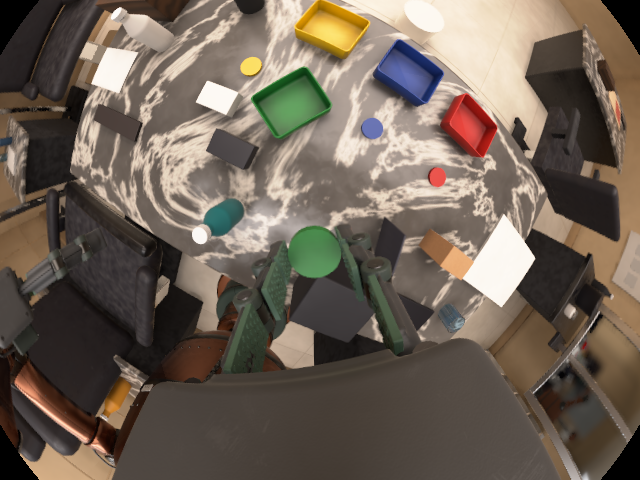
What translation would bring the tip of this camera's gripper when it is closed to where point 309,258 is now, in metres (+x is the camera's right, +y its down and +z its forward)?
(-0.004, 0.003, 0.013)

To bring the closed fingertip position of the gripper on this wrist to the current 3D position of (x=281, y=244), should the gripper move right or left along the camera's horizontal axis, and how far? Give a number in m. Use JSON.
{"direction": "left", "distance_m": 0.026}

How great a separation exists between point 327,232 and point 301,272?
0.137 ft

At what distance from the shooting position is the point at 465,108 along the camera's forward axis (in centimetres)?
37.5

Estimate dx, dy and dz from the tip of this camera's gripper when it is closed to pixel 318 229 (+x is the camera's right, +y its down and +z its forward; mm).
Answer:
(4, -21, 5)

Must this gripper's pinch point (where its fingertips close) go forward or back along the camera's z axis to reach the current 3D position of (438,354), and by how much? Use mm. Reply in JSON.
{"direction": "back", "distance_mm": 132}

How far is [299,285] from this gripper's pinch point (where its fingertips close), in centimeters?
30.0

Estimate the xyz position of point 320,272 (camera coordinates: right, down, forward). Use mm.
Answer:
(0, 28, 188)

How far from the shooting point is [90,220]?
0.64 metres

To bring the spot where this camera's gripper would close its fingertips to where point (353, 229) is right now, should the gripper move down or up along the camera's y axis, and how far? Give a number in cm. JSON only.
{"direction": "up", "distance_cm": 3.5}

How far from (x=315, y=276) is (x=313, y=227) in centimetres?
4.3

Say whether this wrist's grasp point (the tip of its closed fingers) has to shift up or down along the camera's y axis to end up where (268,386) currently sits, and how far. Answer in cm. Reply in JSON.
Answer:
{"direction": "down", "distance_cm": 2.1}

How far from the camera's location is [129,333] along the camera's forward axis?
836mm

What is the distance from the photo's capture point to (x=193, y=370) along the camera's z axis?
0.35m

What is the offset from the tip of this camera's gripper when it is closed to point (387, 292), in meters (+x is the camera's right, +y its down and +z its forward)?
(0.034, 0.009, -0.081)

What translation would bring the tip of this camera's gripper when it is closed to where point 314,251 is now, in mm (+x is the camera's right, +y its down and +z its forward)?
(1, -3, 11)

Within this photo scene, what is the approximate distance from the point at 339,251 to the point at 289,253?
0.04 m

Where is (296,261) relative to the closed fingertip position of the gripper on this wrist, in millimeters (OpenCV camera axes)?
(-14, 5, 14)

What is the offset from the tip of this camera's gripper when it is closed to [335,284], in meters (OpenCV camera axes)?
(0.032, 0.063, 0.205)

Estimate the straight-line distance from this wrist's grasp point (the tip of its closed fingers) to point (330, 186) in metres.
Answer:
0.30
